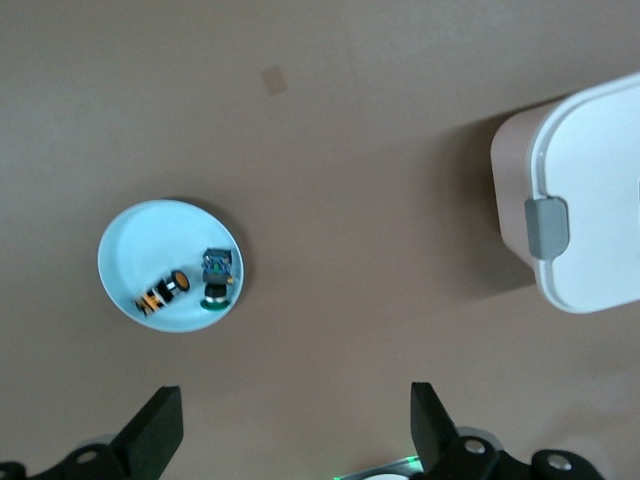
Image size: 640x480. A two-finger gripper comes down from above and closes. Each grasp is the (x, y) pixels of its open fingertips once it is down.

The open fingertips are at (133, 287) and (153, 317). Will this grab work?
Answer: Yes

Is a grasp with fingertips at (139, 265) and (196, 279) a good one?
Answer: No

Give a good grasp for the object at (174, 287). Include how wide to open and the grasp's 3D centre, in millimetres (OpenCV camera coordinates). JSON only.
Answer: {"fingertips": [[150, 275], [174, 305]], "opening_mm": 52, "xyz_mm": [-218, 63, 524]}

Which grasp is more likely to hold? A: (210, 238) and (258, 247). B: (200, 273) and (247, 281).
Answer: B

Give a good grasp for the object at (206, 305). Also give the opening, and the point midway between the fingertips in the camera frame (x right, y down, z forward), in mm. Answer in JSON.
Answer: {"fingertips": [[197, 283], [237, 309]], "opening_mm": 66, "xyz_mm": [-146, 72, 534]}

